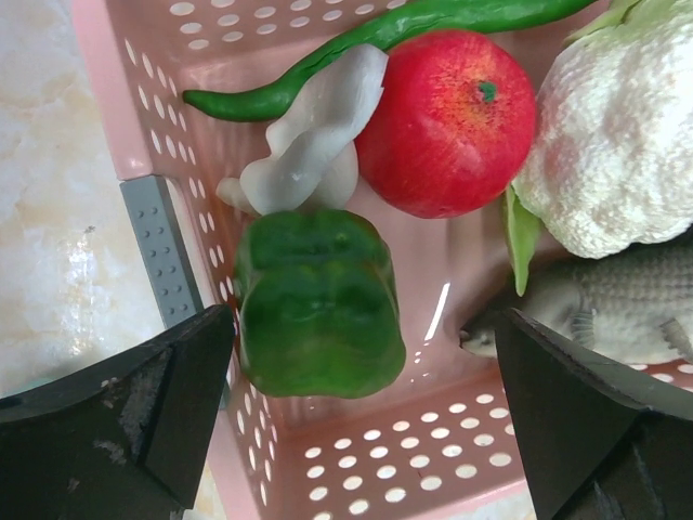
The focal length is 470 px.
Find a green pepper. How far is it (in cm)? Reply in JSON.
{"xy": [318, 302], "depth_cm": 14.6}
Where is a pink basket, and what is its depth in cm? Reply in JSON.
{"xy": [127, 108], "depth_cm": 14.2}
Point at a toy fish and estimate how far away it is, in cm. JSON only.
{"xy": [672, 298], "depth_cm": 20.3}
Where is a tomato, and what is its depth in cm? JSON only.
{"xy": [446, 119], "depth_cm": 16.6}
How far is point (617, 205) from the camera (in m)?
0.189
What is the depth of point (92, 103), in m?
0.217
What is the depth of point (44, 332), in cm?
22.2
